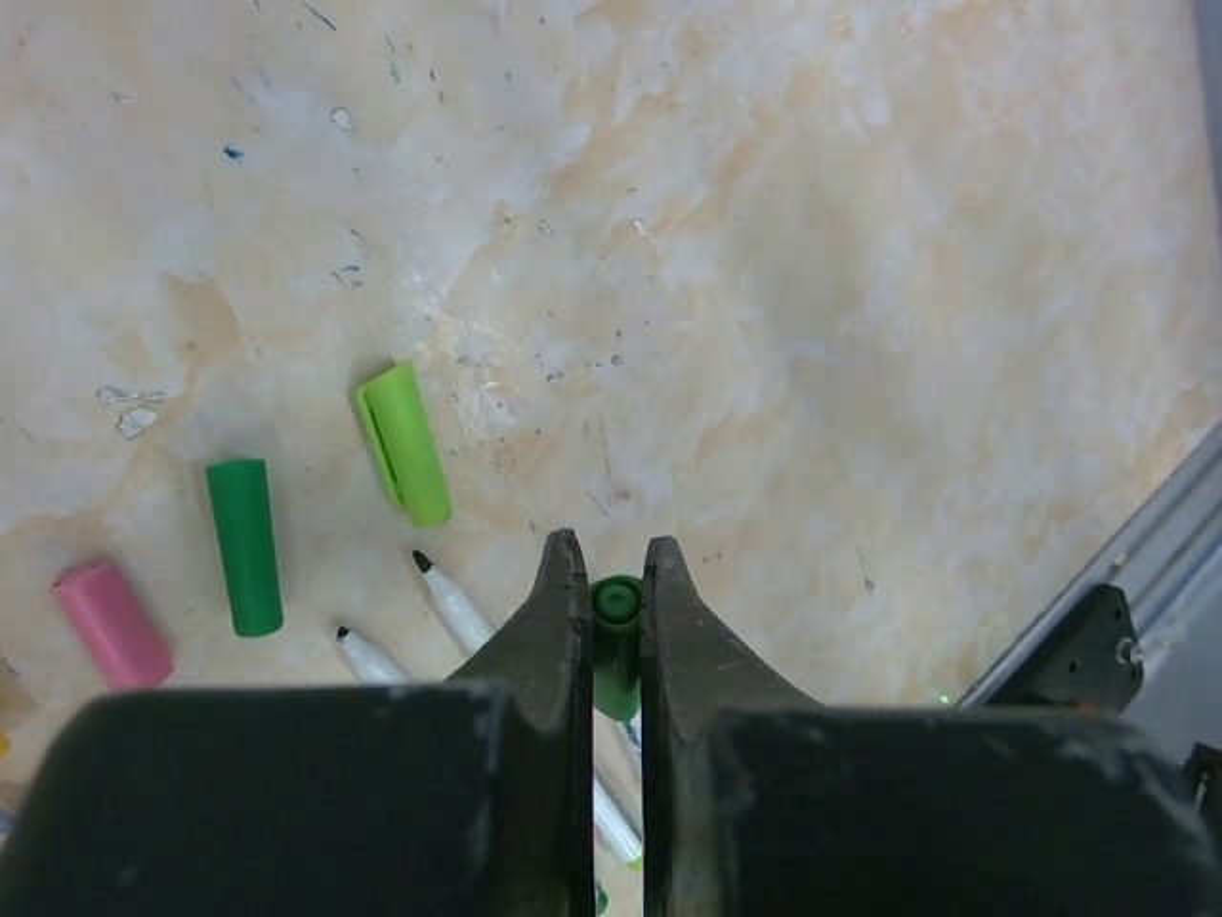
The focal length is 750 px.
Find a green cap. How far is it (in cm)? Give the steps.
Pixel: (235, 482)
Edge pixels: (235, 461), (254, 634)
Size in the image = √((254 − 235)² + (634 − 461)²) = 174 px
True size ≈ 4.1 cm
Depth = focal length × true size / size in the image = 750 × 4.1 / 174 = 17.7 cm
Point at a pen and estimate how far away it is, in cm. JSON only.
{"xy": [455, 606], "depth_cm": 20.0}
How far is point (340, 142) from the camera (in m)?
0.177
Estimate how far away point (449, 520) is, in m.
0.203
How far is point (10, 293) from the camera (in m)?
0.151
